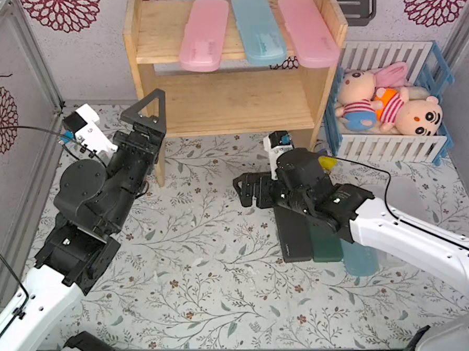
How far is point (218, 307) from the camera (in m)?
0.845
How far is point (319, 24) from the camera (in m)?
0.759
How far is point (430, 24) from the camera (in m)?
1.091
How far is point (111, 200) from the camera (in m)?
0.498
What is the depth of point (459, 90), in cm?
113.0
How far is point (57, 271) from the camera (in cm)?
48.5
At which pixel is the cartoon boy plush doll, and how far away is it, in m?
(397, 114), 1.051 m
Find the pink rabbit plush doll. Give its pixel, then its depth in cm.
(357, 110), 107.0 cm
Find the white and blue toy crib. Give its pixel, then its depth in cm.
(429, 75), 115.4 cm
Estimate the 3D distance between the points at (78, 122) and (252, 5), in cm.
43.4
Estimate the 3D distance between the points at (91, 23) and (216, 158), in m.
0.508
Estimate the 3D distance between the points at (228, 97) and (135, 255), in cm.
43.8
